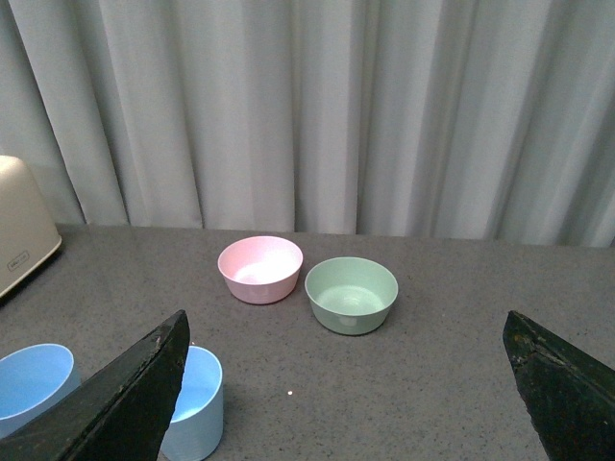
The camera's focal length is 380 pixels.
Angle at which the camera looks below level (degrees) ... 29
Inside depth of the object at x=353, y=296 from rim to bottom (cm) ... 4.4
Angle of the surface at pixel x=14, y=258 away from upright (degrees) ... 2
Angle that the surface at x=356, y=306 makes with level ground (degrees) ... 8
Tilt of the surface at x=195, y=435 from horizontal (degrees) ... 84
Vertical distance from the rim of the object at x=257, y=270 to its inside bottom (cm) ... 4.6
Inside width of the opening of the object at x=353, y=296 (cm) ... 11.1
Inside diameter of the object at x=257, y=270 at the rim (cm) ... 11.5
